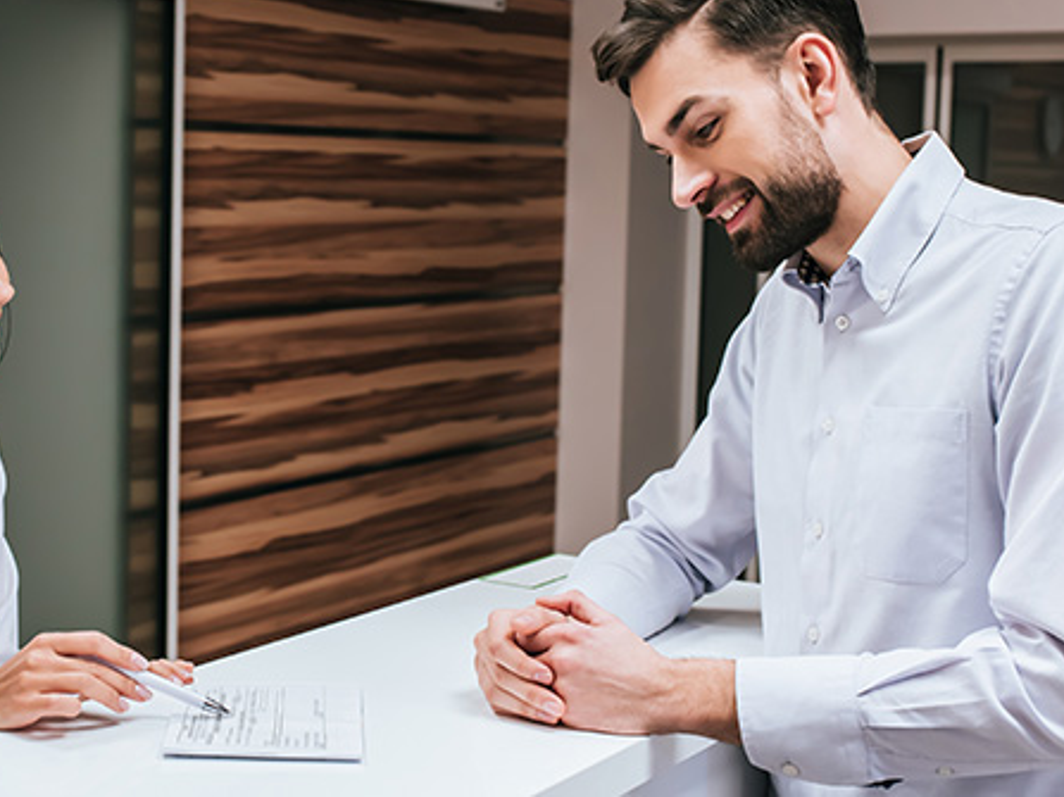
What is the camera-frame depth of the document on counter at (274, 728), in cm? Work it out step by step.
Opposite edges: (170, 722), (363, 726)
Real span parallel to the image plane ≈ 20.1 cm
Span in the image = sqrt((363 - 170)^2 + (726 - 722)^2) = 193 px
Focal length ≈ 1550 px
Depth = focal length * real span / span in the image = 1550 * 20.1 / 193 = 161.4 cm
